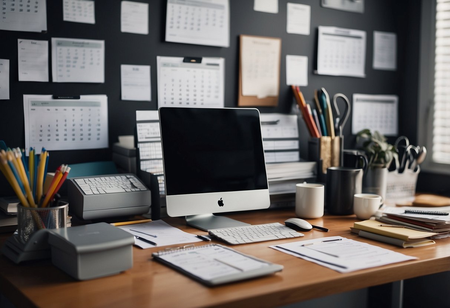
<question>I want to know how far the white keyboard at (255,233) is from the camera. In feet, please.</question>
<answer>6.5</answer>
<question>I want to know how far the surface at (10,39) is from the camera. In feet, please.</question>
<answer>7.0</answer>
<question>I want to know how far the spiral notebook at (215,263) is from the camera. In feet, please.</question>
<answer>5.5</answer>
